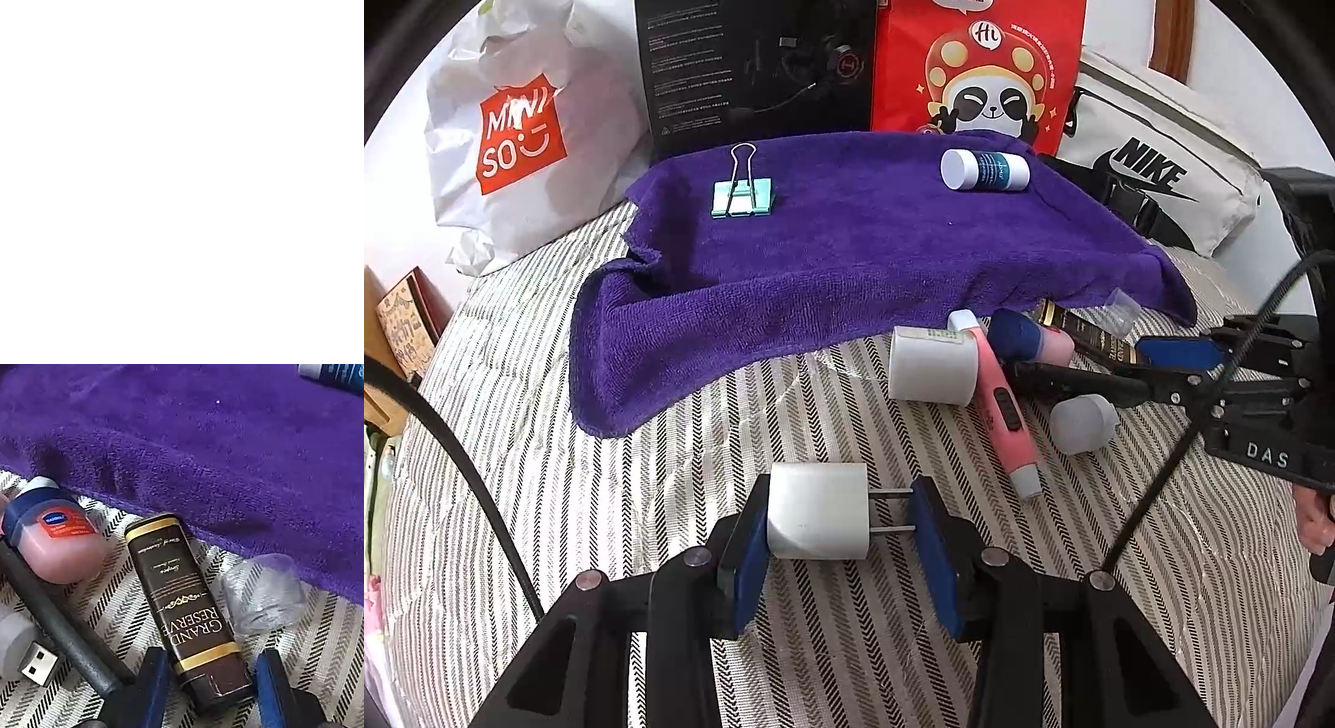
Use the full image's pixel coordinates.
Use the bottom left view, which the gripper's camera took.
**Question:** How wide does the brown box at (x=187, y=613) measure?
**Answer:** 2.1 cm.

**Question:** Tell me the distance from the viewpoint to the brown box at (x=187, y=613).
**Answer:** 12.5 cm.

